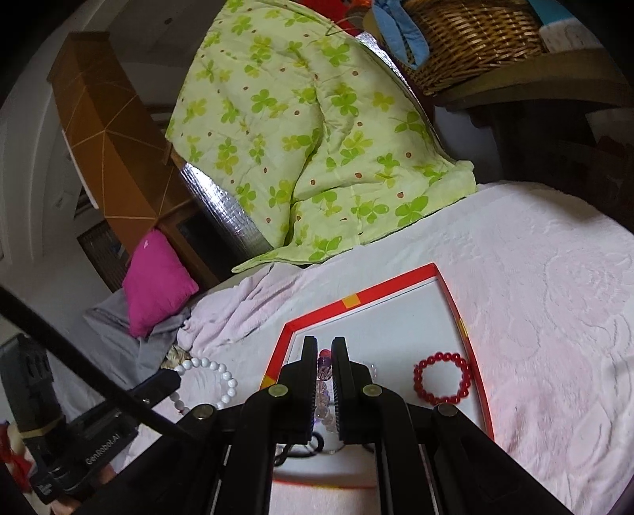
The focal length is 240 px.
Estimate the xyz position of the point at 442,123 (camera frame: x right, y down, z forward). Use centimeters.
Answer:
(43.7, -56.3, 66.7)

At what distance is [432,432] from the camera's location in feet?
0.200

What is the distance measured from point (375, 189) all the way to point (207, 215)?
0.787 meters

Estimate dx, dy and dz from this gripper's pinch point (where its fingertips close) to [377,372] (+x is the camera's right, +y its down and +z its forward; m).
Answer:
(0.062, 0.070, 0.128)

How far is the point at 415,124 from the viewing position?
611 mm

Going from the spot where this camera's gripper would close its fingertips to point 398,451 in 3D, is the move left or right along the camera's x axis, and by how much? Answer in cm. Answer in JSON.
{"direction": "right", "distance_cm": 1.9}

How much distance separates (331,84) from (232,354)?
85.7 centimetres

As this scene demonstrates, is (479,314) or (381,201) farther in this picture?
(381,201)

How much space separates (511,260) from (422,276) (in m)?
0.136

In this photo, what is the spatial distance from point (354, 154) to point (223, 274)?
75.6 centimetres

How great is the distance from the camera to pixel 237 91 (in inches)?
25.88

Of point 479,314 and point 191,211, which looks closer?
point 479,314

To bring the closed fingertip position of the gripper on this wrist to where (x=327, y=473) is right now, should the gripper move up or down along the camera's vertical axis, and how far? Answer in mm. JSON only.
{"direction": "down", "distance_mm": 154}

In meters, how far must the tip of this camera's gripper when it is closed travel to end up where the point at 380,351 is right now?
0.174

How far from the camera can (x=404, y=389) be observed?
21.9cm

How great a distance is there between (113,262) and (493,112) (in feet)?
17.004

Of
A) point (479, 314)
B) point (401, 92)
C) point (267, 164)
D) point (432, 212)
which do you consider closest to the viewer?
point (479, 314)

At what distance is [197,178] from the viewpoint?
0.942 meters

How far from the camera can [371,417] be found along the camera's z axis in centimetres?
7.0

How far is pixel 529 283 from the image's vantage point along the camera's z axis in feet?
0.701

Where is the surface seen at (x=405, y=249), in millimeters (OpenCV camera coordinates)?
(161, -56, 444)

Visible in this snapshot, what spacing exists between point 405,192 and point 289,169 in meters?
0.393

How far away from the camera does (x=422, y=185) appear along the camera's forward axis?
0.592 meters

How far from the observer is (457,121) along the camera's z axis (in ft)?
2.121

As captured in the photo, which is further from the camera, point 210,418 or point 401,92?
point 401,92

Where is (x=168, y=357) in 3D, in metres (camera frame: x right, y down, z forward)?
(-0.508, 0.258, 0.664)

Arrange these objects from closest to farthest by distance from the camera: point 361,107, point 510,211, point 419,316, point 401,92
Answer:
point 419,316, point 510,211, point 401,92, point 361,107
